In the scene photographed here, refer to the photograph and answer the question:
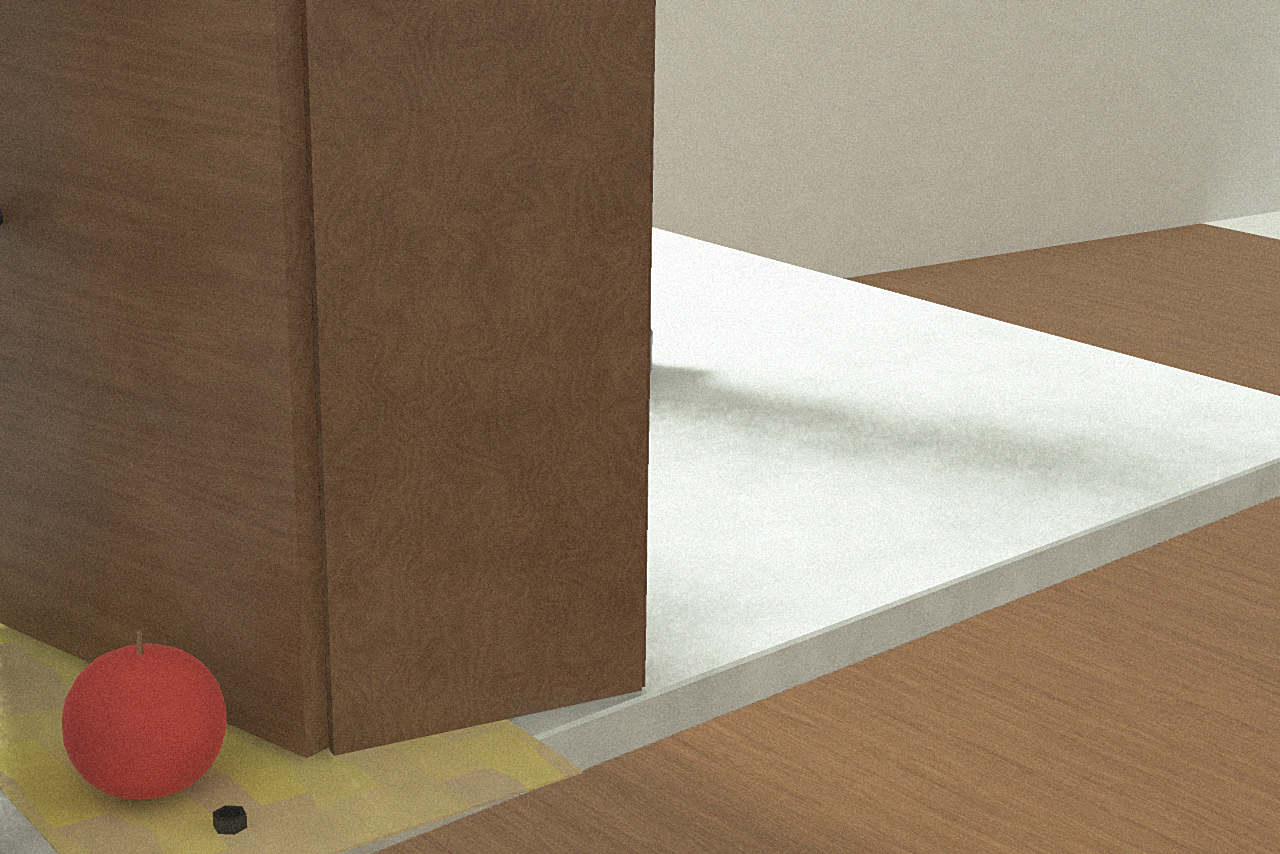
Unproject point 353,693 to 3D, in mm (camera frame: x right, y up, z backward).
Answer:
(-130, -121, -947)

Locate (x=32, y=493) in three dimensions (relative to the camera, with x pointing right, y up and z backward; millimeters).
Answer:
(-300, -33, -1032)

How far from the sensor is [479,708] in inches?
38.61

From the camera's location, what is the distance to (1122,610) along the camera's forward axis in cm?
325.2

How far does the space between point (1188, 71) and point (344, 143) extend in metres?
5.116

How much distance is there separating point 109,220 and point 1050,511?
0.605 m

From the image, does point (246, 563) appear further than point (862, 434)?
No

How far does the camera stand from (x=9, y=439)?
1034 millimetres

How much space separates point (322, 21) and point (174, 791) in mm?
334

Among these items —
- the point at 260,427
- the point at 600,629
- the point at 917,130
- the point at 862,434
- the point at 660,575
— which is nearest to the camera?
the point at 260,427

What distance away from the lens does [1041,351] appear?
159.7 centimetres

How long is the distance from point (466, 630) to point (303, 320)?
172 mm

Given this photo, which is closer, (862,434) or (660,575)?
(660,575)

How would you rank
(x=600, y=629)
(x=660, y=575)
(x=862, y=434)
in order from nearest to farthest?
(x=600, y=629)
(x=660, y=575)
(x=862, y=434)

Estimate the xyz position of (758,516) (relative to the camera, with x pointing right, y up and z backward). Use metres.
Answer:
(0.071, -0.054, -1.253)

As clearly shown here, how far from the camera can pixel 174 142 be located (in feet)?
2.945

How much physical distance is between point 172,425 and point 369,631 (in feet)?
0.425

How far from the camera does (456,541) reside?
0.949 m

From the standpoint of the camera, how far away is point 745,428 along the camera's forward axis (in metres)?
1.411

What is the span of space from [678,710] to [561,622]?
89 millimetres

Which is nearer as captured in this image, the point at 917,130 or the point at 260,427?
the point at 260,427

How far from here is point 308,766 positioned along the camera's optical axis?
3.091 ft

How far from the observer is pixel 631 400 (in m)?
0.970
